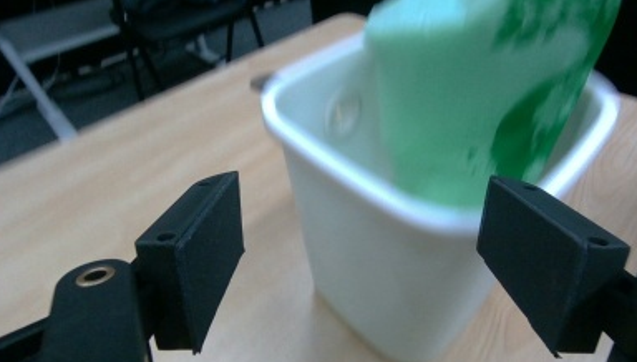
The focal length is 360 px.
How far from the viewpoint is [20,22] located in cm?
142.2

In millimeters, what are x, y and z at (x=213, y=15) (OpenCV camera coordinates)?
(-341, -535, 1181)

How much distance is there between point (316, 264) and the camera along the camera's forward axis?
0.231m

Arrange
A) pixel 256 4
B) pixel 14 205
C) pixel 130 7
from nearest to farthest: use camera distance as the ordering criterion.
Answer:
1. pixel 14 205
2. pixel 130 7
3. pixel 256 4

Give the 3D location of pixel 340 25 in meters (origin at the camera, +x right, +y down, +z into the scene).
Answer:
(0.038, -0.264, 0.615)

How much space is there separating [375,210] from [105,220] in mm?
293

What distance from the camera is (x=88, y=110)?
5.424ft

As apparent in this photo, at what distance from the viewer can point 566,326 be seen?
0.062 metres

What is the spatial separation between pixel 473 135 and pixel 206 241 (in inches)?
5.25

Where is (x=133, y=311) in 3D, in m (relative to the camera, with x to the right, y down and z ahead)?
(-0.029, 0.021, 0.057)

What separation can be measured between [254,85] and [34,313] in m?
0.337

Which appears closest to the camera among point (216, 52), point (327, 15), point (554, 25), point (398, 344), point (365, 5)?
point (554, 25)

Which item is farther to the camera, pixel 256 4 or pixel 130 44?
pixel 256 4

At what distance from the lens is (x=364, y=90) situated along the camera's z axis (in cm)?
21.5

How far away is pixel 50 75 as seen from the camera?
5.763 feet

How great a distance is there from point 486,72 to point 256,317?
0.688 feet

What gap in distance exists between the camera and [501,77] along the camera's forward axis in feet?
0.481

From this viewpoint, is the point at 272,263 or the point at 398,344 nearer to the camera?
the point at 398,344

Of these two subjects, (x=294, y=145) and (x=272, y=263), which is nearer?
(x=294, y=145)

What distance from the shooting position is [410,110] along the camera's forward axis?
0.171 metres

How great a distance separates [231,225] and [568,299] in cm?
7.2

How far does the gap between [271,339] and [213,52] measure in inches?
73.62

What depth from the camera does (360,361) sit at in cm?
22.7
